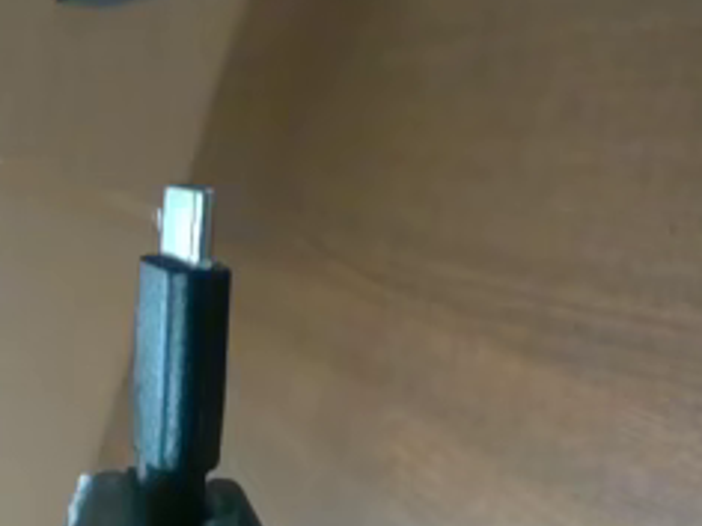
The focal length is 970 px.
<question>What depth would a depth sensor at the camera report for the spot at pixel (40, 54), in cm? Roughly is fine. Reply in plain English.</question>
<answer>In camera coordinates, the spot at pixel (40, 54) has a depth of 82 centimeters.</answer>
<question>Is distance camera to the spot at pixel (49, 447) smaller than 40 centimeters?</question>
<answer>No.</answer>
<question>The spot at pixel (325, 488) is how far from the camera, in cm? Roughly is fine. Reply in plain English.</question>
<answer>Measured from the camera, the spot at pixel (325, 488) is 55 centimeters away.</answer>
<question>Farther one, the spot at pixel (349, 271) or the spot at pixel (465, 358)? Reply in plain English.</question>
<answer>For the spot at pixel (349, 271) versus the spot at pixel (465, 358), the deeper object is the spot at pixel (349, 271).</answer>
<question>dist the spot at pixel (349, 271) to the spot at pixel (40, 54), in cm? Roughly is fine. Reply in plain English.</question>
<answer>The direct distance between the spot at pixel (349, 271) and the spot at pixel (40, 54) works out to 40 centimeters.</answer>
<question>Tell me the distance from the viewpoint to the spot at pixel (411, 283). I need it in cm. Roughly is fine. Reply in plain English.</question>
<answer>The spot at pixel (411, 283) has a depth from the camera of 53 centimeters.</answer>
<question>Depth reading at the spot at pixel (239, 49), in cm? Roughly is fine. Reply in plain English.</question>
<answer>In camera coordinates, the spot at pixel (239, 49) has a depth of 89 centimeters.</answer>
